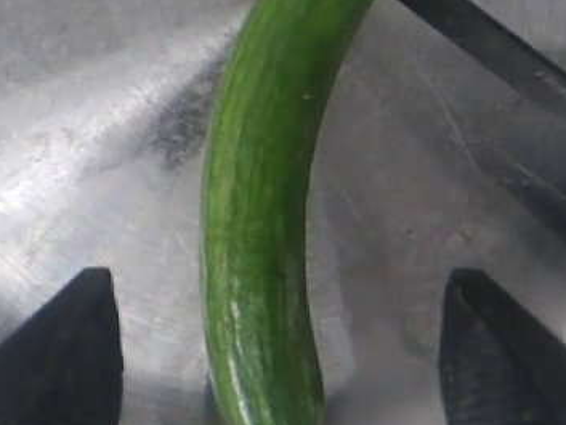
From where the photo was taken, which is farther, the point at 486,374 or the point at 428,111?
the point at 428,111

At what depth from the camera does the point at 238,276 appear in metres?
0.163

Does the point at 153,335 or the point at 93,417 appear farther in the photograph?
the point at 153,335

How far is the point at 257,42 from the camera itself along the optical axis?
0.531ft

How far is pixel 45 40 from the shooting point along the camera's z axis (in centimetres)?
17.6

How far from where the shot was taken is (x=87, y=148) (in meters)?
0.180

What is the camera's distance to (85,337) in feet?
0.325

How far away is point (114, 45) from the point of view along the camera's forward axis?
6.97 inches

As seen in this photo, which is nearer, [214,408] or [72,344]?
[72,344]

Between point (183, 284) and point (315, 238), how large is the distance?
33 millimetres

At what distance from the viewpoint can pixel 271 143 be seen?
16.0 cm

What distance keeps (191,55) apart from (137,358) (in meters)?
0.072

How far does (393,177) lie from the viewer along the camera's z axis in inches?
7.52

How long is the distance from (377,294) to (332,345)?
1.6 cm

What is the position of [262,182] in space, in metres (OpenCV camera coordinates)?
(-0.004, -0.006, 0.160)

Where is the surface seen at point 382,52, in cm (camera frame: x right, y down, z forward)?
(2.4, -3.8, 18.5)

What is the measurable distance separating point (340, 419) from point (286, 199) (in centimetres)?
6.4

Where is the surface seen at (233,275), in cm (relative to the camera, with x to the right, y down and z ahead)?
(-1.0, 1.3, 16.3)

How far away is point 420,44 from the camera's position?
0.610 ft

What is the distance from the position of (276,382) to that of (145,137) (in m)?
0.061
